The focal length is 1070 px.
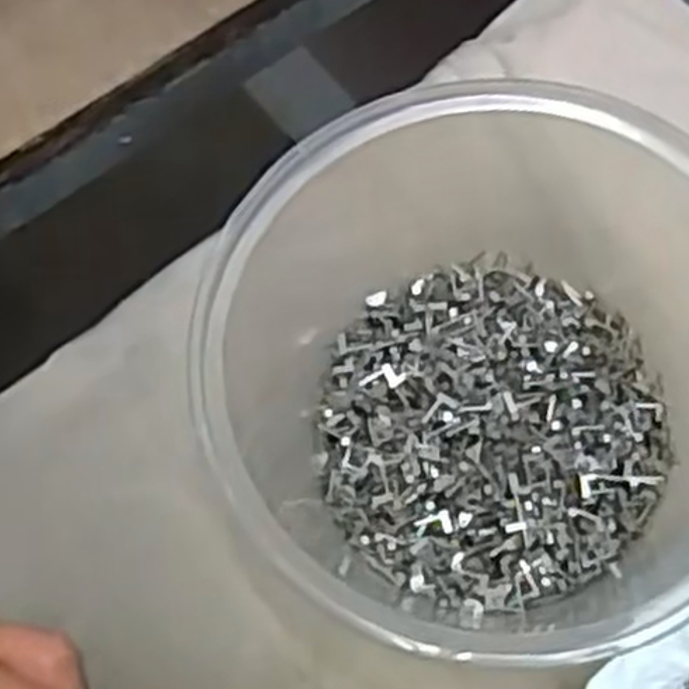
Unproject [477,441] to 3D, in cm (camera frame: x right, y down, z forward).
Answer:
(3.7, 2.7, 29.3)

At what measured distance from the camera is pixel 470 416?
29.5cm

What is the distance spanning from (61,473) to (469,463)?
118 millimetres

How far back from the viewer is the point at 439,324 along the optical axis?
30.9 cm

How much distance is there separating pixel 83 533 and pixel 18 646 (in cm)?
4.0

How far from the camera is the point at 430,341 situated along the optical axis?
305mm

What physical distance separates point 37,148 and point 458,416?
14.9 cm

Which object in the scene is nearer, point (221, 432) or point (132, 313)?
point (221, 432)

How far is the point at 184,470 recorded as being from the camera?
0.307m

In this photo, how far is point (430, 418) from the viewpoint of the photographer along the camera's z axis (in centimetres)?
29.9

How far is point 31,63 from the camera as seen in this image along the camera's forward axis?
1.099 feet

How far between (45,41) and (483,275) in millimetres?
153

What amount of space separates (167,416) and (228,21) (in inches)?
4.95

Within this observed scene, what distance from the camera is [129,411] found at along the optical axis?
0.317m

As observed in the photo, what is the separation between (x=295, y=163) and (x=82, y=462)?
0.372 feet

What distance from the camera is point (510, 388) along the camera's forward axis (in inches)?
11.64

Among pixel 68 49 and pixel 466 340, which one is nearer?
pixel 466 340

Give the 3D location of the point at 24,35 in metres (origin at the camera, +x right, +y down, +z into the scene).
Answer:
(-0.098, -0.095, 0.339)

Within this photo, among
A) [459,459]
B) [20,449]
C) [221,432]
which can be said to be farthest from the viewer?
[20,449]

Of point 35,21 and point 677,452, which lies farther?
point 35,21

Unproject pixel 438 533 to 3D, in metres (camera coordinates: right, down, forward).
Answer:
(0.026, 0.053, 0.298)

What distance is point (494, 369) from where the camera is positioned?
0.298 metres

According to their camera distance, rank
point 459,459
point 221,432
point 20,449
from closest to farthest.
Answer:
point 221,432, point 459,459, point 20,449
